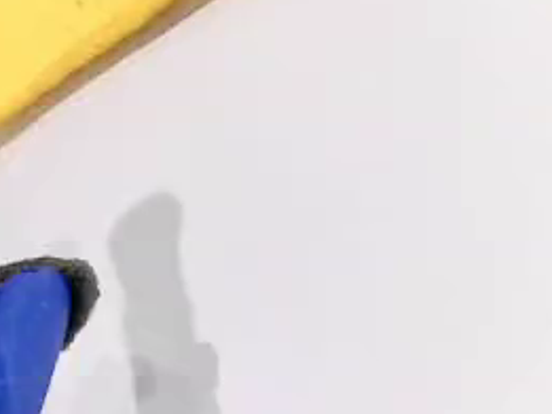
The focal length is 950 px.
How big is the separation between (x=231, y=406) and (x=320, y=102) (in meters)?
0.056

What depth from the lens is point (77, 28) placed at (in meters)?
0.217

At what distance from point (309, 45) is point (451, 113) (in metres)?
0.032

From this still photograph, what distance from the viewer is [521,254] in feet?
0.476

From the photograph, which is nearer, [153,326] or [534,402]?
[534,402]

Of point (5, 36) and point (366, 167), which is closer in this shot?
point (366, 167)

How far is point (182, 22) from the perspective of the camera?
7.74 inches

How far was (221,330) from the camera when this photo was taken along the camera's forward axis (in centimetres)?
17.6

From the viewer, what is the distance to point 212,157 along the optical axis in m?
0.184

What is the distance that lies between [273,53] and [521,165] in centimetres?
5.3

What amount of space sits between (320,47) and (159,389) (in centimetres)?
7.1

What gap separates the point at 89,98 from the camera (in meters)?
0.211

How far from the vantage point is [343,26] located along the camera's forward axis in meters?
0.170

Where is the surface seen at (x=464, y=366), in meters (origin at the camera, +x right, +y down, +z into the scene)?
(0.027, 0.023, 0.148)

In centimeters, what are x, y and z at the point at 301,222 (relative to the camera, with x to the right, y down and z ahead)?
(0.4, 0.3, 16.9)

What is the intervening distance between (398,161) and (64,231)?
8.4 centimetres

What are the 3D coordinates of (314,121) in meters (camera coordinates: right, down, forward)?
(0.007, -0.015, 0.171)

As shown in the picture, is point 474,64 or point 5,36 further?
point 5,36

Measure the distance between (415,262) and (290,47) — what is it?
48mm

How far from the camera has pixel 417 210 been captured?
0.156 metres

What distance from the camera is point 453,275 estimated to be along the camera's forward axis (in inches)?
5.94
